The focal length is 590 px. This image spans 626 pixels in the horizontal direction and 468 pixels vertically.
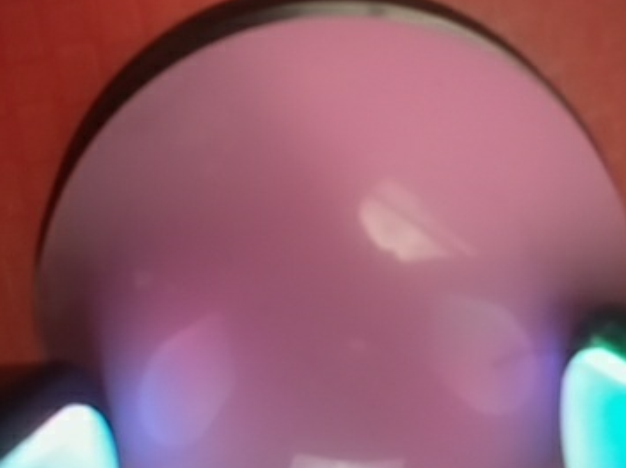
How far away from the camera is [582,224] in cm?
7.0

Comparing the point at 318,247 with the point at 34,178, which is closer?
the point at 318,247

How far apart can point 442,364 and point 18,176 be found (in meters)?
0.07

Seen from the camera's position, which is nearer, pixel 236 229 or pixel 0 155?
pixel 236 229

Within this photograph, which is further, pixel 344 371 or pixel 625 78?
pixel 625 78

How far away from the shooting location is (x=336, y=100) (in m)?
0.07

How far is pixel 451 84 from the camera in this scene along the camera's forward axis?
0.214 feet

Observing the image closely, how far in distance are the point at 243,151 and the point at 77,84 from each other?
1.70 inches

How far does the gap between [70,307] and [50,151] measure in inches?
1.40

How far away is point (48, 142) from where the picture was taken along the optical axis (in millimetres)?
94

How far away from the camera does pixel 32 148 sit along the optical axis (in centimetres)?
9.4

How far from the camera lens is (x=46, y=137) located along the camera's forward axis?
94 millimetres

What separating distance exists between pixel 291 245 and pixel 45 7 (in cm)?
5.9

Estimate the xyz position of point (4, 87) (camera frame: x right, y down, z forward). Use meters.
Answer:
(-0.050, -0.023, 0.092)

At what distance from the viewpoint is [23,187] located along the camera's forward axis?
0.10 m

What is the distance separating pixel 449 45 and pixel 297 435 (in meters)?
0.05

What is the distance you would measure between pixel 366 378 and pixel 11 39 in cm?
7.5

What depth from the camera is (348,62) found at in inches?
2.52

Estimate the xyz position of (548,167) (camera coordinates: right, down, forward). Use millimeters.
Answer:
(28, -8, 68)

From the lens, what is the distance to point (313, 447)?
0.07 m

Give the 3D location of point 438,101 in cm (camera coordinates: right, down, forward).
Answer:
(1.4, -1.5, 6.6)
